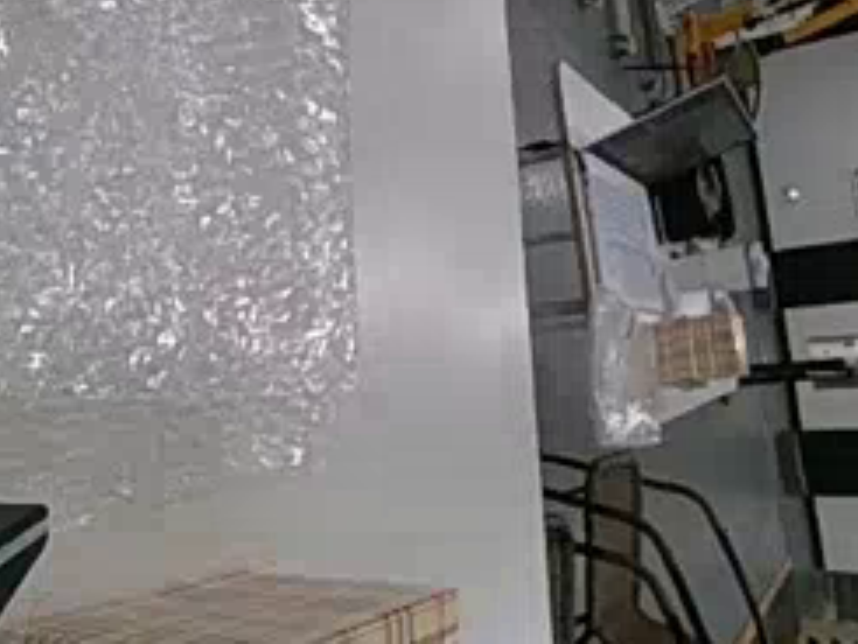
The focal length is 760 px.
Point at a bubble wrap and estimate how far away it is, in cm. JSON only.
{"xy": [96, 362], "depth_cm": 26.1}
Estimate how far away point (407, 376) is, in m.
0.456
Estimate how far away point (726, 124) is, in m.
1.286
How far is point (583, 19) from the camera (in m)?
4.075
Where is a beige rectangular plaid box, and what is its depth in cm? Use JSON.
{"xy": [239, 607], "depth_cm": 23.6}
